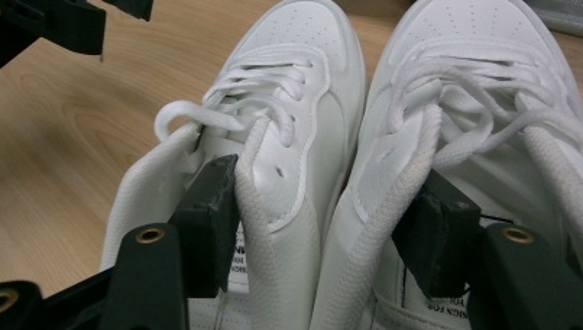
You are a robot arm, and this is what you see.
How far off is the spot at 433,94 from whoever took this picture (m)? 0.112 meters.
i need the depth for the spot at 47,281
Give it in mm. 209 millimeters.
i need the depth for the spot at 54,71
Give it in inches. 13.1 inches.
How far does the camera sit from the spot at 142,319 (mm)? 46 millimeters.
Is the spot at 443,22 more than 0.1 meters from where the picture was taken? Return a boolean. True
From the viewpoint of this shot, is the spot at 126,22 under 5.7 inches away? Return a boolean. False
